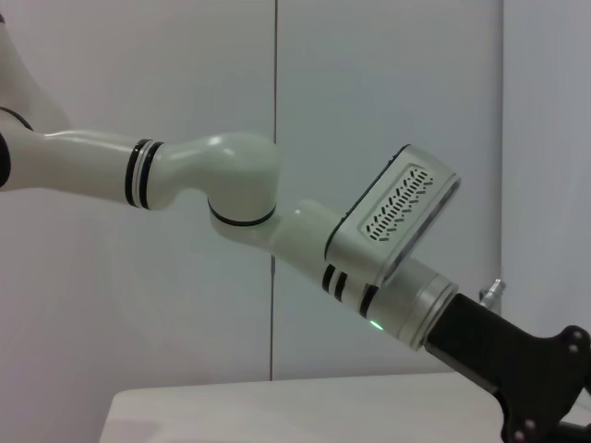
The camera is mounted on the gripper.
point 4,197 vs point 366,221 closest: point 366,221
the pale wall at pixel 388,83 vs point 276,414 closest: point 276,414
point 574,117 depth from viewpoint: 30.4 inches
